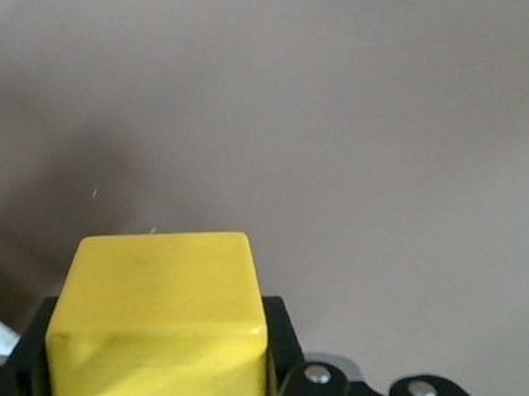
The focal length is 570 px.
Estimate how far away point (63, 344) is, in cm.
13.0
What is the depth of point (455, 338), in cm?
49.8
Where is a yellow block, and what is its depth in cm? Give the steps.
Pixel: (157, 341)
Endpoints: (47, 349), (265, 349)
Span in pixels = 265 − 47 = 218 px
Real span ≈ 5.0 cm
Distance = focal length × real span ÷ span in pixels = 570 × 5.0 ÷ 218 = 13.1 cm
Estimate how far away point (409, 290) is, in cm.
47.7
